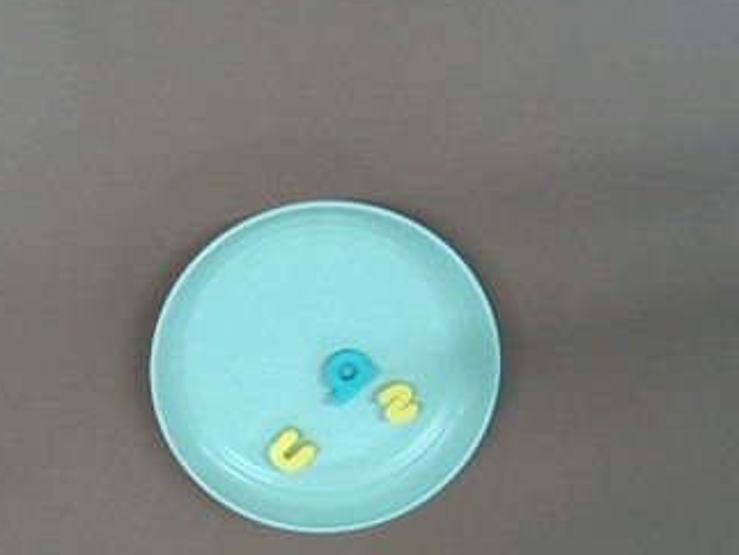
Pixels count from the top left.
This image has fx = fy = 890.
Question: how far apart pixel (237, 163) and the green plate at (239, 324)
Use centimeters. A rough figure will do. Leave out the unit.
Answer: 9

Question: What's the range from the camera to the green plate at (239, 324), in centimeters? A rough figure will do. Leave out the unit.
Answer: 51

Question: What's the z-distance of pixel (310, 271) from the camera, in centimeters? A rough figure will do. Leave out the unit.
Answer: 51

Question: Tell me how far into the scene pixel (86, 24) sits, measured from the camera. Use centimeters. A rough figure will do. Leave out the unit.
Answer: 47

Question: I want to know how far pixel (407, 8) is from the camera. Use centimeters. A rough figure will do. Leave out the unit.
Answer: 48

Question: What's the depth to pixel (237, 163), in centimeters? A rough figure will do. Leave out the unit.
Answer: 49

Question: How much distance lies between pixel (666, 33) and pixel (310, 271), point to point, in centimeters? A rough figure will do. Leave out the unit.
Answer: 23

Question: Looking at this photo, what's the depth of pixel (710, 260), in centimeters? A rough figure will do. Leave out the unit.
Answer: 54

